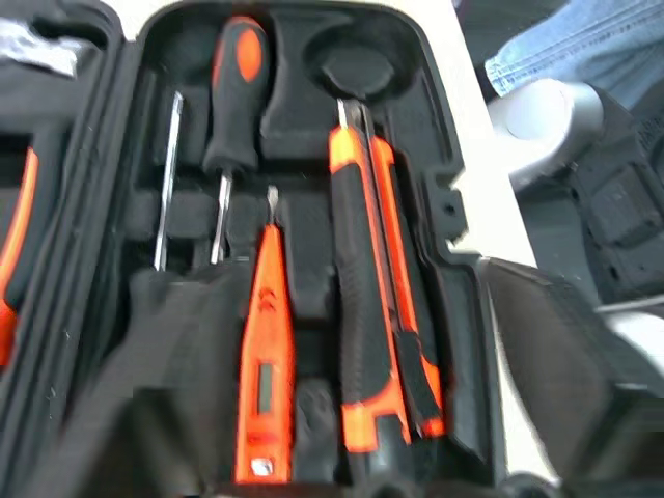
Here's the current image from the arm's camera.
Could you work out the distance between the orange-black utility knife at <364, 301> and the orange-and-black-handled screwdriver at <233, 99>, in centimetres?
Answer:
Close to 10.7 centimetres.
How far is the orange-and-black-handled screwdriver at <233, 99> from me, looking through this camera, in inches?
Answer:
7.1 inches or so.
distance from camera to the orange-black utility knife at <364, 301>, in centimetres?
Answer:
About 14.1 centimetres from the camera.
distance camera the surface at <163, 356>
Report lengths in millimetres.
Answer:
Close to 66 millimetres.
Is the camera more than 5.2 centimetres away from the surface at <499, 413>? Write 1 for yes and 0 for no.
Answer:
1
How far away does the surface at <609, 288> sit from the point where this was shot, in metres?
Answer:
0.348 metres.
